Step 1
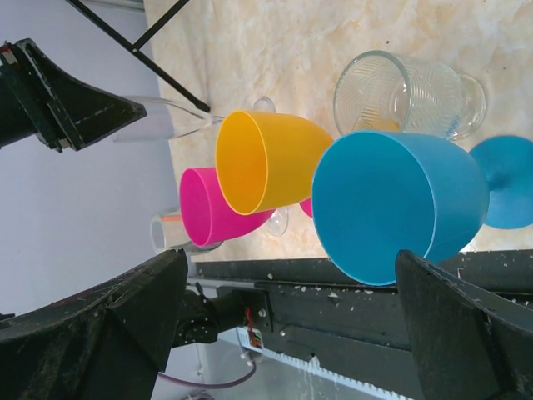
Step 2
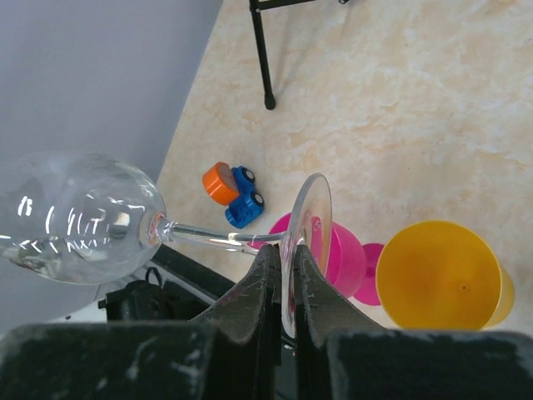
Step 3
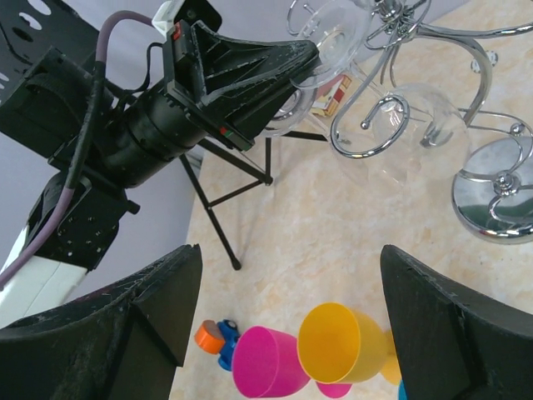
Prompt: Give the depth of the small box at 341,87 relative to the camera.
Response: It's roughly 76.4 cm from the lens.

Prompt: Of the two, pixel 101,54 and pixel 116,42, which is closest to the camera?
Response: Pixel 101,54 is closer to the camera.

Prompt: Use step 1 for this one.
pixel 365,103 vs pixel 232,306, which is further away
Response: Probably pixel 232,306.

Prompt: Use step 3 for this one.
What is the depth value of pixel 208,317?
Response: Looks like 81.1 cm.

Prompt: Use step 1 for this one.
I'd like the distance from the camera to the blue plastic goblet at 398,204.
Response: 23.8 cm, roughly.

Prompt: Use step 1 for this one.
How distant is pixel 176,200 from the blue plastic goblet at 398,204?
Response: About 78.9 cm.

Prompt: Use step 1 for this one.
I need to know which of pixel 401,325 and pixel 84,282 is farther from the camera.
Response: Pixel 84,282 is the farther one.

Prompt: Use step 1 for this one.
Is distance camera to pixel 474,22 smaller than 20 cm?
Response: no

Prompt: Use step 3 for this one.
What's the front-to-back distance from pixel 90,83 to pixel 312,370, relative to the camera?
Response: Something like 9.7 cm.

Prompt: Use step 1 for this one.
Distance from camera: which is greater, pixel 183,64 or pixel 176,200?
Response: The farther one is pixel 176,200.

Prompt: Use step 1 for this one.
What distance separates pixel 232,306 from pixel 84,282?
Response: It comes to 38.6 cm.

